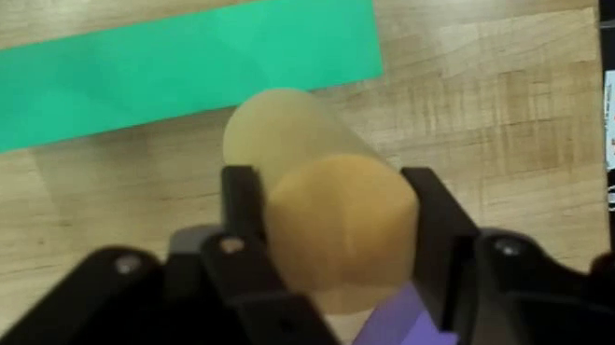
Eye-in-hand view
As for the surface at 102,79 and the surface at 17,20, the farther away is the surface at 17,20.
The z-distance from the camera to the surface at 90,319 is 99 mm.
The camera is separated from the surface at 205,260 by 120 mm.
